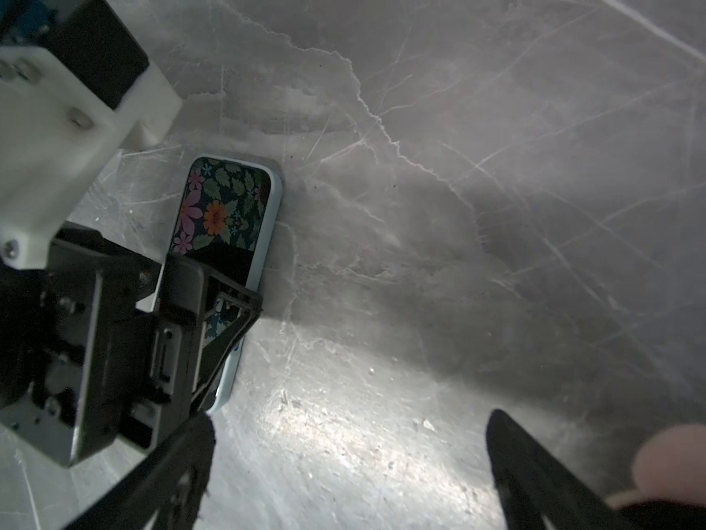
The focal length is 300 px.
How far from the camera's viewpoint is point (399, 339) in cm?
15.9

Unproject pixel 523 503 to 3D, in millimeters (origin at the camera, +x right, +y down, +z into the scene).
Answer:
(43, 57, 79)

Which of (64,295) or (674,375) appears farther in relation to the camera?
(674,375)

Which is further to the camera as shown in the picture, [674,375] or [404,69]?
[404,69]

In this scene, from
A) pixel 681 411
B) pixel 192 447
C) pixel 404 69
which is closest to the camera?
pixel 192 447

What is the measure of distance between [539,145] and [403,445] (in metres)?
0.155

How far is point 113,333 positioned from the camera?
10.1 cm

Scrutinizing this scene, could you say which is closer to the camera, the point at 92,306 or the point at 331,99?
the point at 92,306

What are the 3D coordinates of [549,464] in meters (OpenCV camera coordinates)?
(0.044, 0.042, 0.069)

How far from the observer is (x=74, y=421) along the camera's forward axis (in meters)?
0.093

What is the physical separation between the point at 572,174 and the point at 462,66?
7.7 centimetres

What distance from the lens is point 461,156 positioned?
0.512ft

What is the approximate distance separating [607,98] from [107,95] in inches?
8.07

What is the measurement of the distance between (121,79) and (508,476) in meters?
0.167

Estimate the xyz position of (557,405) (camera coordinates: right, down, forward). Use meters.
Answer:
(0.091, 0.058, 0.136)

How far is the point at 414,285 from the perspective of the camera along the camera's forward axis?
15.9 centimetres

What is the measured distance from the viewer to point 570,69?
0.472 feet

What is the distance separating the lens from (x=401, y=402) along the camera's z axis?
156 mm

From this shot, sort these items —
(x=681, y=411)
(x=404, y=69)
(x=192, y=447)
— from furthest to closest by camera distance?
(x=404, y=69) > (x=681, y=411) > (x=192, y=447)

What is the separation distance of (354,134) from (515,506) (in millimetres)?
168

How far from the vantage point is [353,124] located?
17.6 cm

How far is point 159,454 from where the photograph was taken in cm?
7.2

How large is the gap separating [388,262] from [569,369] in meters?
0.093
